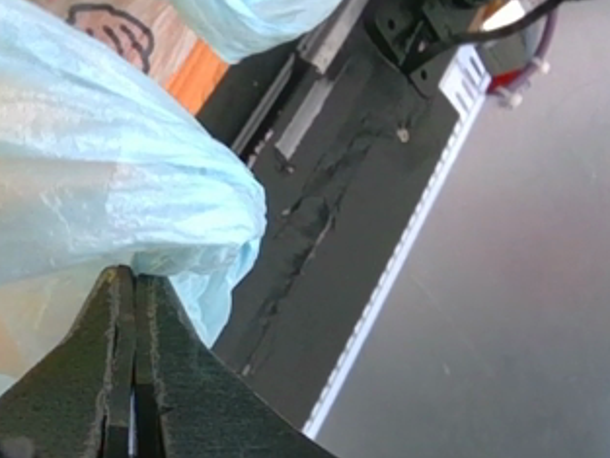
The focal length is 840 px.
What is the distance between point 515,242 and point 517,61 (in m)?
0.123

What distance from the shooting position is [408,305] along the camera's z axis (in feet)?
1.710

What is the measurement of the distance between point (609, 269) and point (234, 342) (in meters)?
0.395

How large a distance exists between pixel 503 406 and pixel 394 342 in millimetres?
127

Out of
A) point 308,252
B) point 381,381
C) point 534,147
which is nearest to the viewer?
point 308,252

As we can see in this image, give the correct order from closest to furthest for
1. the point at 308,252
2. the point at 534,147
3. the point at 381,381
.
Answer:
the point at 308,252 → the point at 381,381 → the point at 534,147

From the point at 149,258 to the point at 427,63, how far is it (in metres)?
0.400

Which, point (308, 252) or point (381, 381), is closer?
point (308, 252)

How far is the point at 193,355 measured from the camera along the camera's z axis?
4.07 inches

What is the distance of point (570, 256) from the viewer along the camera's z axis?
2.182 ft

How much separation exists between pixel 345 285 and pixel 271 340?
0.202 feet

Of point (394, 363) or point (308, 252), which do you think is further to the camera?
point (394, 363)

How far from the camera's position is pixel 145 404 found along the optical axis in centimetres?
8.9

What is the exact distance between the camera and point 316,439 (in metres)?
0.463

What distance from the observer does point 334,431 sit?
47.2 cm

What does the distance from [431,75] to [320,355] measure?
0.187 m

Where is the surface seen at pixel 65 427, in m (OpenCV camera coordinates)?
(-0.023, 0.019, 0.079)

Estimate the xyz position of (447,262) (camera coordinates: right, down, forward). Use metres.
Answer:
(0.085, 0.020, 0.551)

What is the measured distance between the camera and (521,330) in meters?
0.612

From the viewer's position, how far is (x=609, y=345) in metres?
0.708

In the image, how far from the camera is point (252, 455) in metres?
0.078

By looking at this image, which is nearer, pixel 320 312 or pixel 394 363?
pixel 320 312

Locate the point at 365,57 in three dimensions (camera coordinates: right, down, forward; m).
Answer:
(0.033, -0.099, 0.495)
